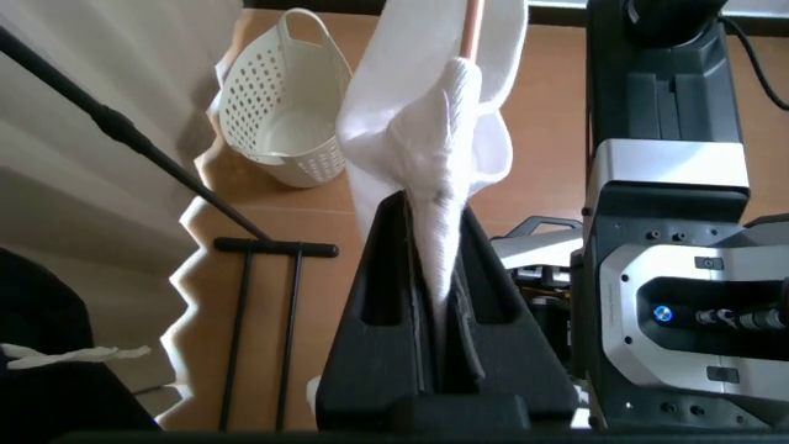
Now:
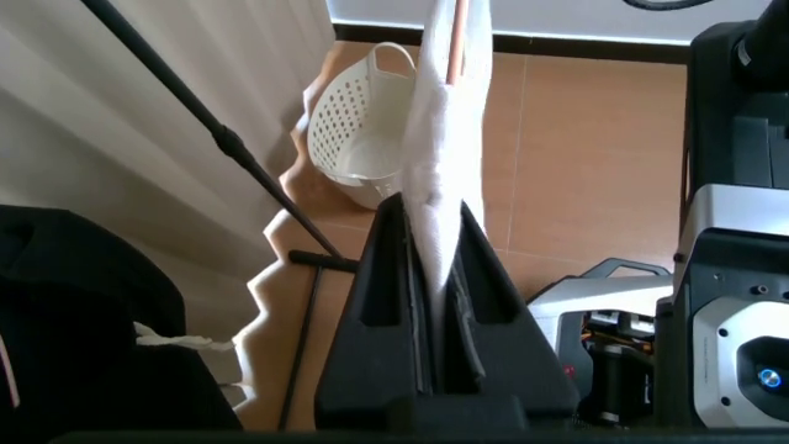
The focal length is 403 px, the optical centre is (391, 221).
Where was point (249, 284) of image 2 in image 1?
[171, 278]
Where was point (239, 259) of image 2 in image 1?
[155, 254]
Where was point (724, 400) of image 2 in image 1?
[627, 339]
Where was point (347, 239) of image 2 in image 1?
[275, 221]
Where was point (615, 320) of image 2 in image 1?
[539, 273]
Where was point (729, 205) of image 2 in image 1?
[625, 158]
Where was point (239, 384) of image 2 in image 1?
[173, 384]
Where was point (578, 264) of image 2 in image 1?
[503, 224]
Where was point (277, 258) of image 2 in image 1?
[200, 247]
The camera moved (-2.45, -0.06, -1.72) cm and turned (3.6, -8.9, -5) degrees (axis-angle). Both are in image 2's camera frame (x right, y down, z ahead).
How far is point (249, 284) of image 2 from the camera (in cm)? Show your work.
In image 1: (171, 278)
Lens distortion: small
Corrected for the turn = (171, 278) rotated by (-3.6, 8.9, 5) degrees = (240, 284)
Parallax in x = 240 − 249 = -9 px, too small to triangulate
Estimated depth ≈ 125.5 cm
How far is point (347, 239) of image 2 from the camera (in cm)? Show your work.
In image 1: (275, 221)
Lens distortion: small
Corrected for the turn = (275, 221) rotated by (-3.6, 8.9, 5) degrees = (340, 239)
Parallax in x = 340 − 347 = -7 px, too small to triangulate
Estimated depth ≈ 135.2 cm
